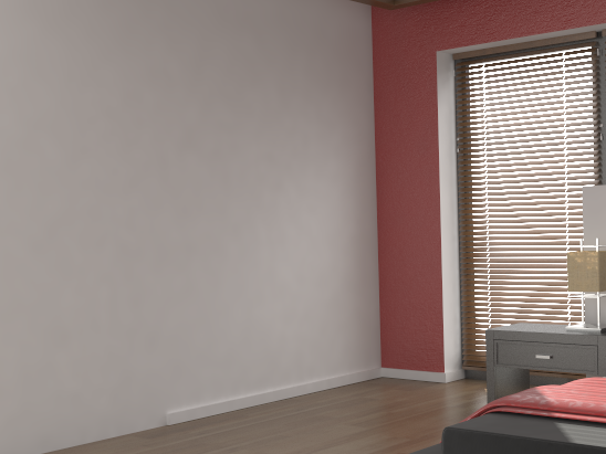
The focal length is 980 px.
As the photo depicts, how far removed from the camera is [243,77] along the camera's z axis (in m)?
5.63

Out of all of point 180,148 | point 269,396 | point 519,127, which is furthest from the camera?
point 519,127

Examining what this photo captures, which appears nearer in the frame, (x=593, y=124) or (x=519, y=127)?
(x=593, y=124)

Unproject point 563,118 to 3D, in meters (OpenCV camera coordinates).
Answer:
(1.55, -0.64, 5.87)

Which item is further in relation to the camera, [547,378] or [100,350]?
[547,378]

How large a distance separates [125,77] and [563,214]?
2692 millimetres

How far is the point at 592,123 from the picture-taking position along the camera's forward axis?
5.74 m

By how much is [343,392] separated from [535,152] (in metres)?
1.87

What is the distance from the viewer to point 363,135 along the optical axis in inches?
254

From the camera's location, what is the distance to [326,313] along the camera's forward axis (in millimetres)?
6134

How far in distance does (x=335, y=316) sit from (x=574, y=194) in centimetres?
163

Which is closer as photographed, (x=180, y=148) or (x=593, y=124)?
(x=180, y=148)

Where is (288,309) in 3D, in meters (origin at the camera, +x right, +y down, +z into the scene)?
(-0.09, 0.50, 5.86)

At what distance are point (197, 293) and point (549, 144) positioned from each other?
231 centimetres

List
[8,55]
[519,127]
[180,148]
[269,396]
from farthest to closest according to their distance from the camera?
[519,127] > [269,396] > [180,148] > [8,55]

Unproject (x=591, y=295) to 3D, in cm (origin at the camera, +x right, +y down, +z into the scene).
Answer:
(154, 37, 525)

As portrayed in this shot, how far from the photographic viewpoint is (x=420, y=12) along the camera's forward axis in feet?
20.7

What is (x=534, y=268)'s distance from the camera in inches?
239

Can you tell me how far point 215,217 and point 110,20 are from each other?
1.20m

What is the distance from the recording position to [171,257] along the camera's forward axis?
518cm

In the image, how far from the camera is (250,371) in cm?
561

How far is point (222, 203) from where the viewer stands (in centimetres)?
547

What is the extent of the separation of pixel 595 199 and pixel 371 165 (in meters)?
1.61
